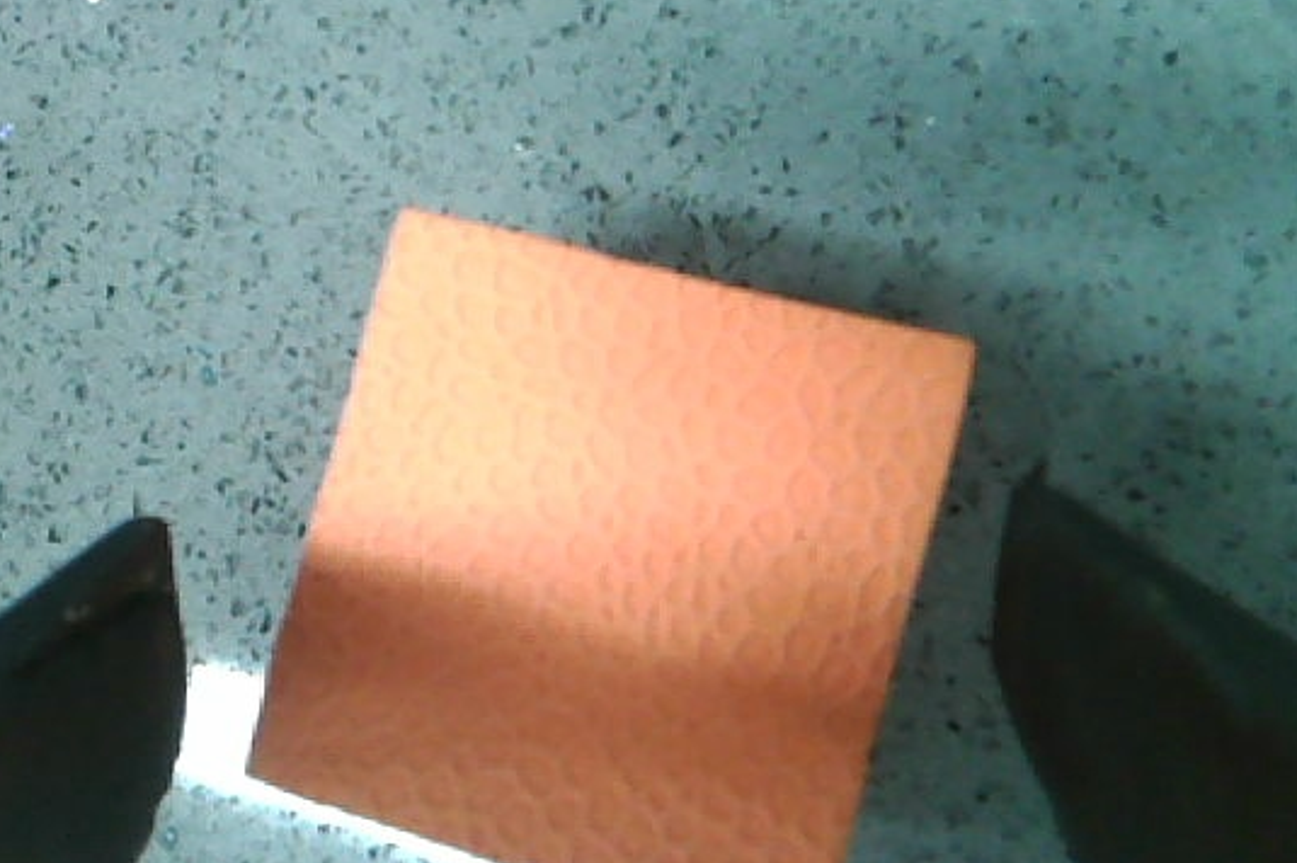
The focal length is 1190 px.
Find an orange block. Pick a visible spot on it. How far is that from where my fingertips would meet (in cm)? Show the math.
Where the fingertips would meet: at (597, 590), depth ≈ 11.7 cm
Orange block: at (626, 507), depth ≈ 11.3 cm
Forward = object depth - fingertip depth = 11.3 - 11.7 = -0.4 cm
Right of the fingertips ≈ 0.3 cm
Down from the fingertips ≈ -0.9 cm
Straight-line distance = √(forward² + right² + down²) = √((-0.4)² + 0.3² + (-0.9)²) = 1.0 cm
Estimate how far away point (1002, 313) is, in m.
0.172
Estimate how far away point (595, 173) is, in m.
0.186
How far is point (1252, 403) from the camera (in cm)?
16.5
